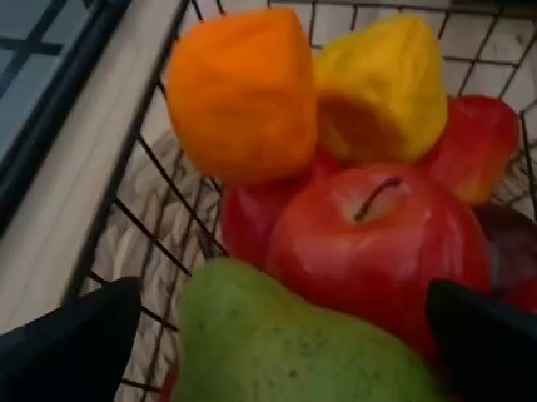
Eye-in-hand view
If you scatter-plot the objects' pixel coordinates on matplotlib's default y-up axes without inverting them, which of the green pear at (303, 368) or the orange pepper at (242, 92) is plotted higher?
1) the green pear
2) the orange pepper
1)

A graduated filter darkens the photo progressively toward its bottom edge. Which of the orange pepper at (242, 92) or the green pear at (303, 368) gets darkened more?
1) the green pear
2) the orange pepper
1)

